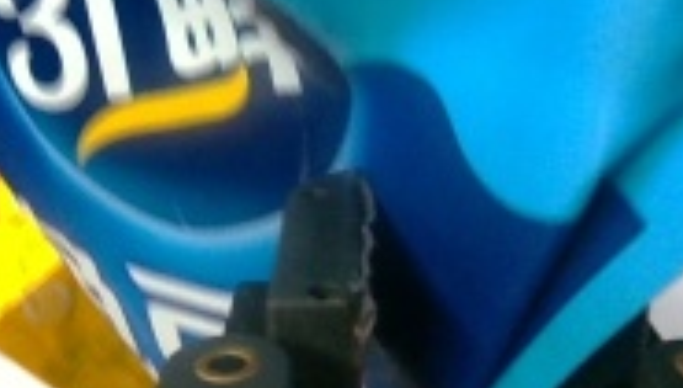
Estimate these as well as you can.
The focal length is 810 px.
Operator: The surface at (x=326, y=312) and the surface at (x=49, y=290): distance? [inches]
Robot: about 7.3 inches
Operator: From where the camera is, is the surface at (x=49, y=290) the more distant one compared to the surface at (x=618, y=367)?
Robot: yes
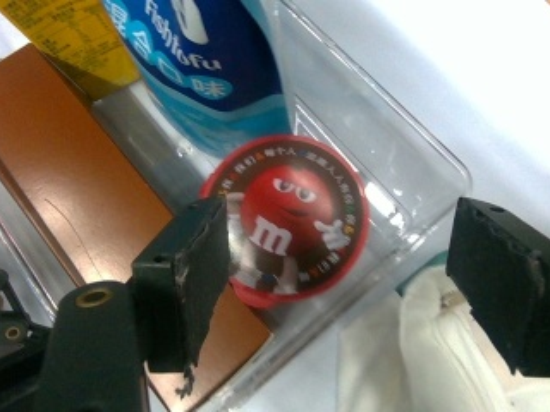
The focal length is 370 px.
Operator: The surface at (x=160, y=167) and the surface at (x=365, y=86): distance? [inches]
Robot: about 5.6 inches
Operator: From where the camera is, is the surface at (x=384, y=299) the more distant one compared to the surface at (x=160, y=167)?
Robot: no
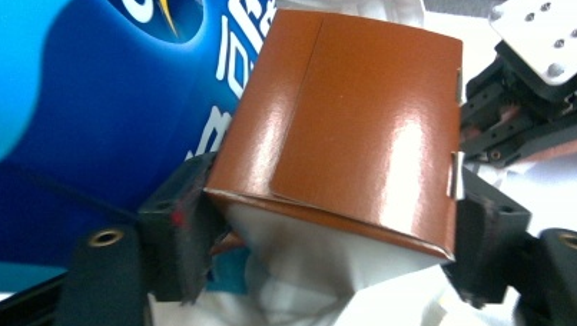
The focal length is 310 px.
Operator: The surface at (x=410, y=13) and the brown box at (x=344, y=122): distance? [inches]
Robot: about 7.5 inches
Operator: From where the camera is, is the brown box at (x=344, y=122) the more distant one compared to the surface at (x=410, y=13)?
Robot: no
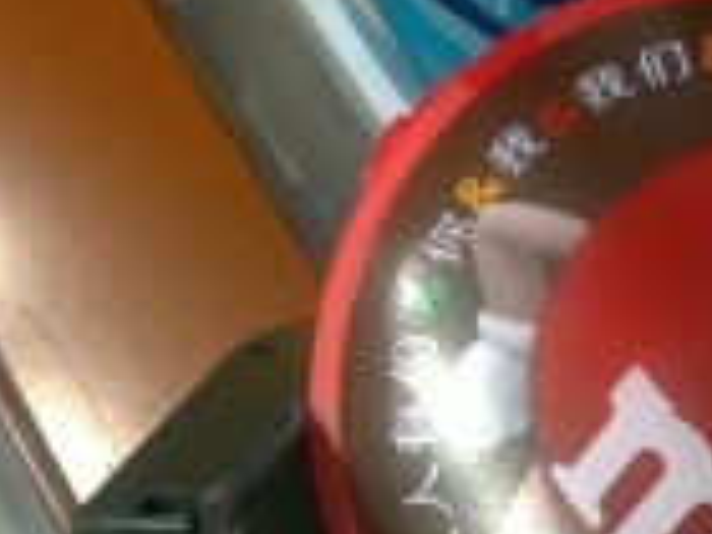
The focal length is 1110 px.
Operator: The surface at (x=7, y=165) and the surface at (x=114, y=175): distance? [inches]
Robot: about 0.6 inches
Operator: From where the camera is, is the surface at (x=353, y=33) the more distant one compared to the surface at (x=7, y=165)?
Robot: yes
